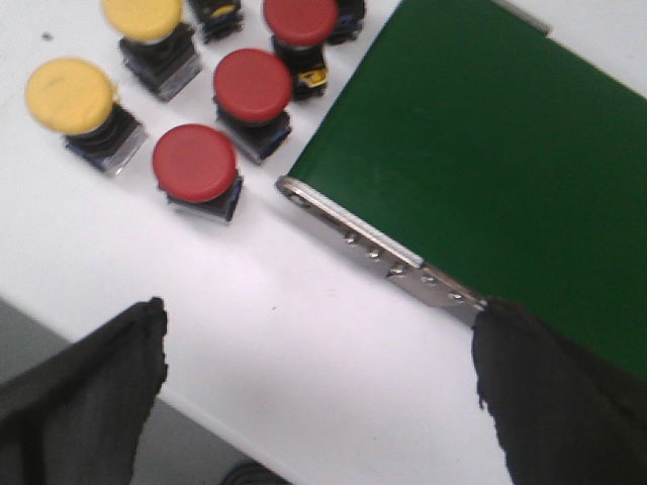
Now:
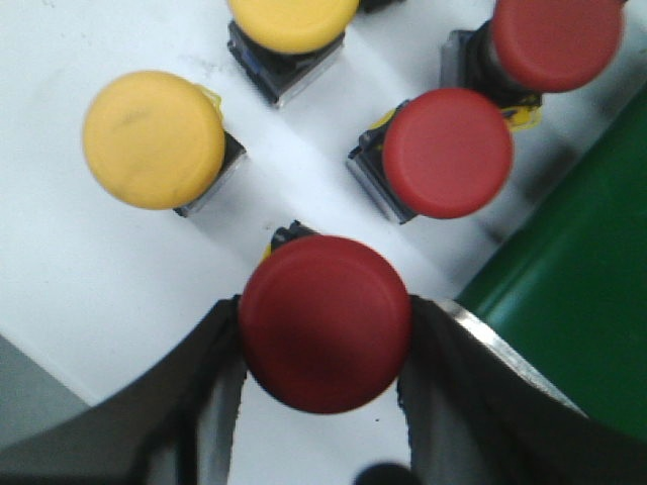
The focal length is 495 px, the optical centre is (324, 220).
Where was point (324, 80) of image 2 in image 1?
[196, 82]
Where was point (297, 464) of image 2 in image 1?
[210, 351]
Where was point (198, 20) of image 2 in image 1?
[105, 54]
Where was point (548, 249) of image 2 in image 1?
[325, 135]
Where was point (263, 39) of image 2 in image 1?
[130, 32]
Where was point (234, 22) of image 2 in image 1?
[122, 41]
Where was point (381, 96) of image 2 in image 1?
hidden
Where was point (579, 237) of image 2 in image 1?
[342, 126]
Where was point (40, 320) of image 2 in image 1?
[5, 267]
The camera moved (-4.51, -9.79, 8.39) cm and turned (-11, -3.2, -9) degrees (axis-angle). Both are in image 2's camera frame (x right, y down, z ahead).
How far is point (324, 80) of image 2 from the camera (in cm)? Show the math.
Match in image 1: (196, 82)
Lens distortion: small
With the camera's turn undone = (196, 82) rotated by (11, 3.2, 9) degrees = (248, -43)
Disparity in y = -43 - 80 = -123 px
Pixels from centre = -43 - 220 = -263 px
Depth = (focal length * move down - pixels from centre * move ahead) / disparity = (495 * (-9.79) - (-263) * 8.39) / (-123) = (-4846.05 - (-2206.57)) / (-123) = -2639.48 / (-123) = 21.5 cm
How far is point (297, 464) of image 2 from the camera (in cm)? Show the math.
Match in image 1: (210, 351)
Lens distortion: small
With the camera's turn undone = (210, 351) rotated by (11, 3.2, 9) degrees = (231, 236)
Disparity in y = 236 - 464 = -228 px
Pixels from centre = 236 - 220 = 16 px
Depth = (focal length * move down - pixels from centre * move ahead) / disparity = (495 * (-9.79) - 16 * 8.39) / (-228) = (-4846.05 - 134.24) / (-228) = -4980.29 / (-228) = 21.8 cm
